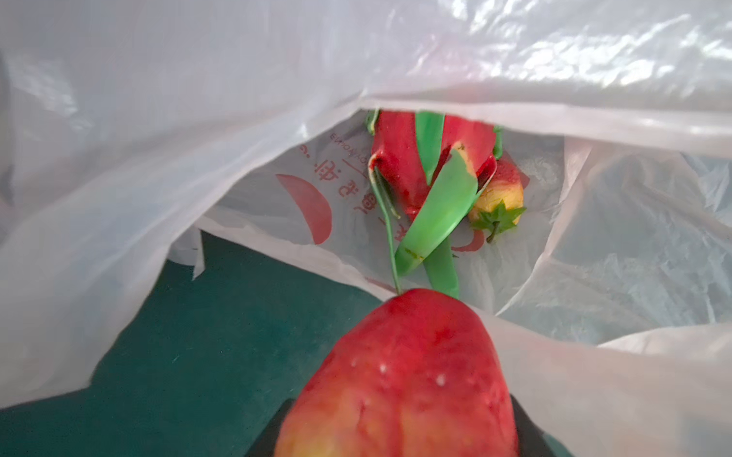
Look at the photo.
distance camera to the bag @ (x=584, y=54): 5.8 centimeters
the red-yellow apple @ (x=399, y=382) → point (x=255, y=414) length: 19.1 centimeters
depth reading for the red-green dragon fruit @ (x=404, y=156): 21.2 centimeters
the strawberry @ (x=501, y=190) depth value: 24.4 centimeters
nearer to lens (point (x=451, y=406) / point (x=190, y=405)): point (x=451, y=406)
